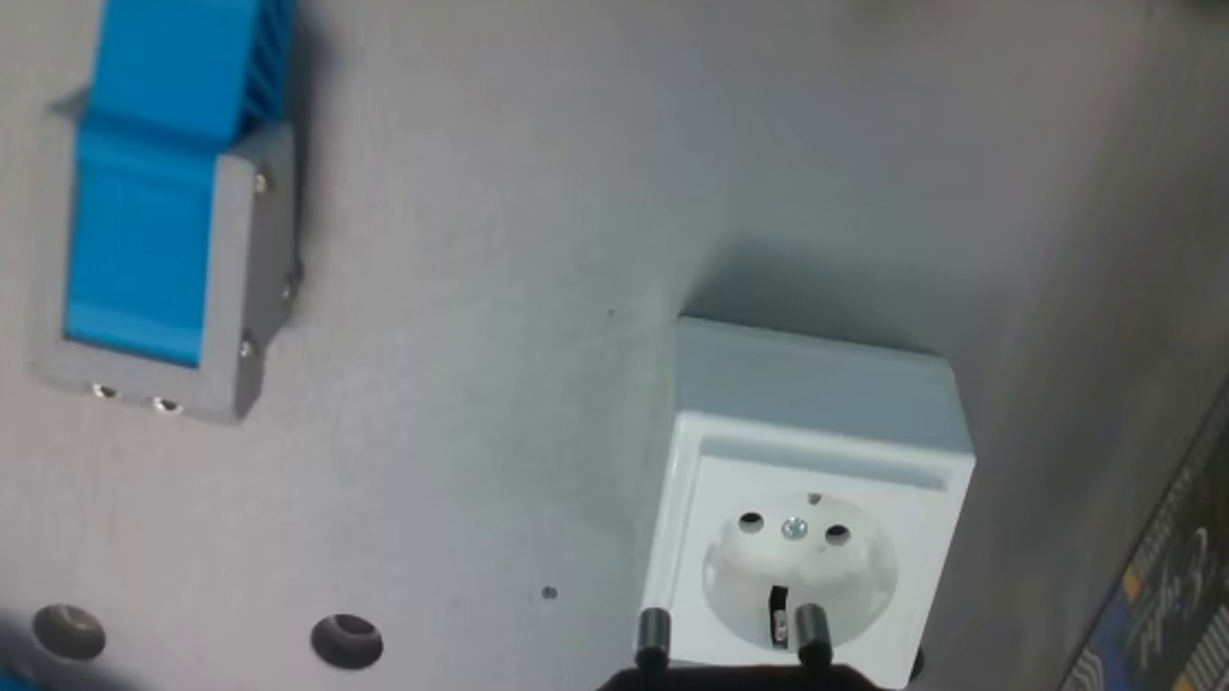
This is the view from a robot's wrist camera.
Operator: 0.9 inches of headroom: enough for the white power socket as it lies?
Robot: no
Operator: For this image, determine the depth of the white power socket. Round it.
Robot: 10 inches
